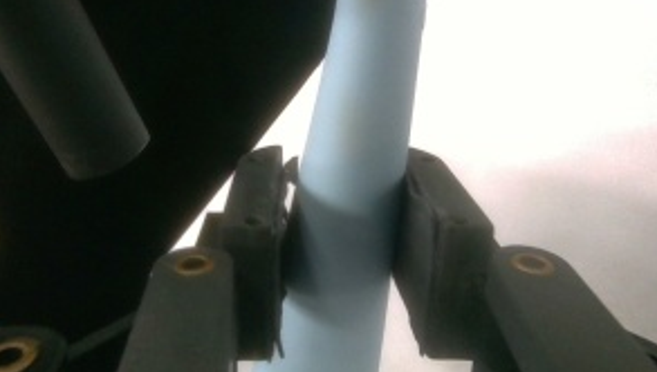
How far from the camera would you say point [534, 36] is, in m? 0.23
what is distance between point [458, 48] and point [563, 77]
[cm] 8
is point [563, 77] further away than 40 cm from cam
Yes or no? no
